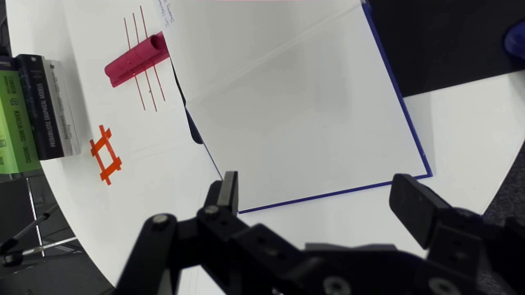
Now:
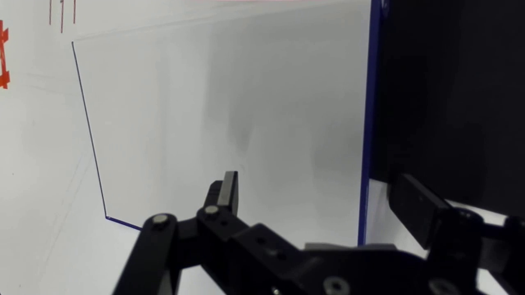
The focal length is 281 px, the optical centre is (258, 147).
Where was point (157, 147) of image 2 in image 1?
[263, 143]
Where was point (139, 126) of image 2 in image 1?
[247, 136]
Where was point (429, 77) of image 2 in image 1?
[409, 30]
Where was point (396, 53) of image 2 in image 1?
[386, 26]
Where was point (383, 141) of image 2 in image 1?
[401, 74]
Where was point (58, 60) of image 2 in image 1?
[160, 129]
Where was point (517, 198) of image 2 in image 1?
[484, 67]
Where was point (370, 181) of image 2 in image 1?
[404, 98]
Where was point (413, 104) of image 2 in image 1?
[408, 47]
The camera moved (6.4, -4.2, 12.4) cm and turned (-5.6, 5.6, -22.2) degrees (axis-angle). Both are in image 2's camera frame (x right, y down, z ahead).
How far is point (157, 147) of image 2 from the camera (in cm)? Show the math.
Match in image 1: (263, 143)
Lens distortion: small
Corrected for the turn = (263, 143) rotated by (5.6, -5.6, 22.2) degrees = (243, 113)
Disparity in x = 243 - 157 = 86 px
Pixels from centre = 243 - 258 = -15 px
Depth = (focal length · move right - pixels from centre · move ahead) / disparity = (281 · 6.4 - (-15) · 12.4) / 86 = (1798.4 - (-186)) / 86 = 1984.4 / 86 = 23.1 cm
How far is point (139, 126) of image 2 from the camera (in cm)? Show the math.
Match in image 1: (247, 136)
Lens distortion: small
Corrected for the turn = (247, 136) rotated by (5.6, -5.6, 22.2) degrees = (230, 100)
Disparity in x = 230 - 139 = 91 px
Pixels from centre = 230 - 258 = -28 px
Depth = (focal length · move right - pixels from centre · move ahead) / disparity = (281 · 6.4 - (-28) · 12.4) / 91 = (1798.4 - (-347.2)) / 91 = 2145.6 / 91 = 23.6 cm
